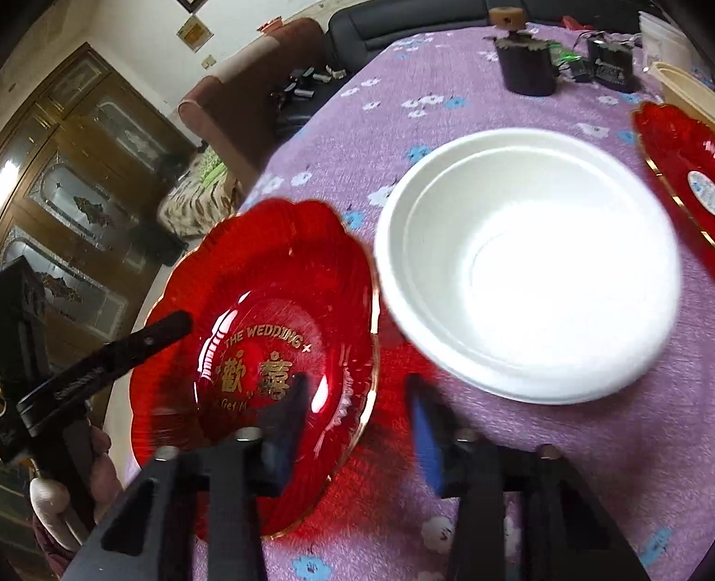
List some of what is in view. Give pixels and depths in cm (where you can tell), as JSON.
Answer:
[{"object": "white bowl", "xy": [526, 263], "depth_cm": 12.3}, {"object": "cream bowl", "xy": [693, 94]}, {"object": "purple floral tablecloth", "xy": [591, 471]}]

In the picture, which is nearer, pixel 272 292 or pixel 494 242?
pixel 494 242

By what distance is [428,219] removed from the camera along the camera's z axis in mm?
130

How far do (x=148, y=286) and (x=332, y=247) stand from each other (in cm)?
311.5

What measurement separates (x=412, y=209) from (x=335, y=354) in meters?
0.08

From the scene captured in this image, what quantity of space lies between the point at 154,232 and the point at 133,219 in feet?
1.20

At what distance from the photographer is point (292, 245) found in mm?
170

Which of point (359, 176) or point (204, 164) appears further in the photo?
point (204, 164)

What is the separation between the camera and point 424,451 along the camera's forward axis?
0.08m

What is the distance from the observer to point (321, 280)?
0.526ft

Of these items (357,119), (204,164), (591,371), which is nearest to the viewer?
(591,371)

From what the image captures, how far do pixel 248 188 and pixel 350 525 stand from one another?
1.46 metres

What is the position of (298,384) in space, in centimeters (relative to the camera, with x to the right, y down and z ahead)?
(-2.3, 3.6, 10.5)

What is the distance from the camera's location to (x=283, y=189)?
252 mm

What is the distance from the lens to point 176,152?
2.41 m

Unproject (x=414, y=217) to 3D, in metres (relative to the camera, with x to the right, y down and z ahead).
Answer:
(0.026, -0.034, 0.126)

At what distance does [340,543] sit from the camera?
0.10m

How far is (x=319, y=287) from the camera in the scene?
161mm
